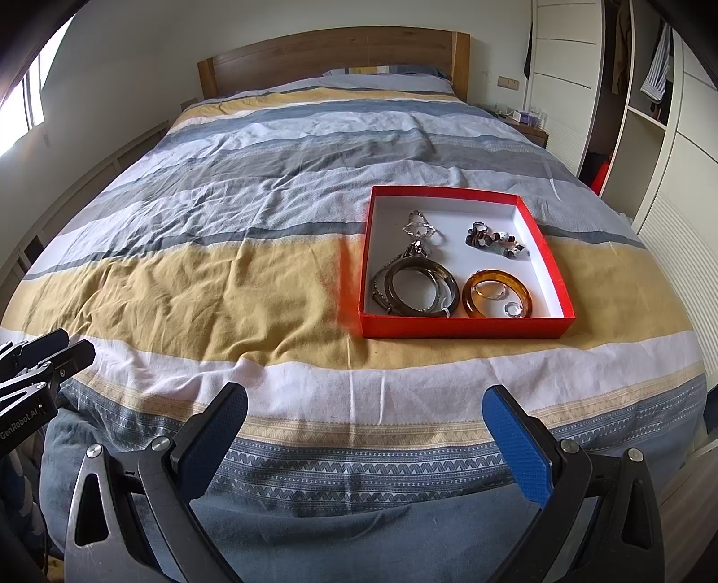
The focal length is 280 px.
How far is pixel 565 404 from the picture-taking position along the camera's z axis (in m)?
0.175

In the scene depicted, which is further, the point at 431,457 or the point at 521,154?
the point at 521,154

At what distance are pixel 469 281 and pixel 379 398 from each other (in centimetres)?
15.1

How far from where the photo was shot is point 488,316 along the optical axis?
252 millimetres

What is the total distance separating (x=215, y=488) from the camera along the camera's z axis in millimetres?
155

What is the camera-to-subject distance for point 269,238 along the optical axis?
13.07 inches

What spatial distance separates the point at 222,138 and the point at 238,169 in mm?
428

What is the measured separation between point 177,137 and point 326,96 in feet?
2.603

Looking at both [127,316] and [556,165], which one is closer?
[127,316]

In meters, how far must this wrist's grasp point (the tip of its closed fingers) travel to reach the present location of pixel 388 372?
0.076

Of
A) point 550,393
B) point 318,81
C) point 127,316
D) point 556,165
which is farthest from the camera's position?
point 318,81

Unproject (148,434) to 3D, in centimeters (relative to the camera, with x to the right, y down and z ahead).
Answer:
(-19.2, 11.4, 16.8)

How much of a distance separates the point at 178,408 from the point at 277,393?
0.321ft

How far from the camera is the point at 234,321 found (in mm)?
250

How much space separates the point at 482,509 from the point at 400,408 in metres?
0.097

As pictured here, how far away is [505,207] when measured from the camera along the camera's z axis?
33.3 cm

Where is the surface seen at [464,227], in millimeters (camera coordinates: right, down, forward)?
(128, -101, 333)

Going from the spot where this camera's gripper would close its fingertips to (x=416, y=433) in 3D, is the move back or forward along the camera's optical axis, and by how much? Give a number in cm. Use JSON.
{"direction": "forward", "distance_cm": 5.2}

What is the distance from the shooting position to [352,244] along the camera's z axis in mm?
315

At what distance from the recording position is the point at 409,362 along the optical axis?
8.69 inches

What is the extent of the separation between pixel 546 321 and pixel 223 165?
68.7 cm

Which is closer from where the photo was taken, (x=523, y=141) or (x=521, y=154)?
(x=521, y=154)

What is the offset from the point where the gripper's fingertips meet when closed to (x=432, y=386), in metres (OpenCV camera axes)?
(0.049, 0.023, 0.065)

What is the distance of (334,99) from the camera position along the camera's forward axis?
1068mm

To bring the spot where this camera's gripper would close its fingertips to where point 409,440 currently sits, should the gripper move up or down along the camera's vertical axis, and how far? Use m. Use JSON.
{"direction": "down", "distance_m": 0.059}

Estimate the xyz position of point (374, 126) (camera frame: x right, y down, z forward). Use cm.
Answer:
(2.6, -50.2, 65.8)

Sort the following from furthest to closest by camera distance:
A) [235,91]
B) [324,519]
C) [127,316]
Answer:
1. [235,91]
2. [127,316]
3. [324,519]
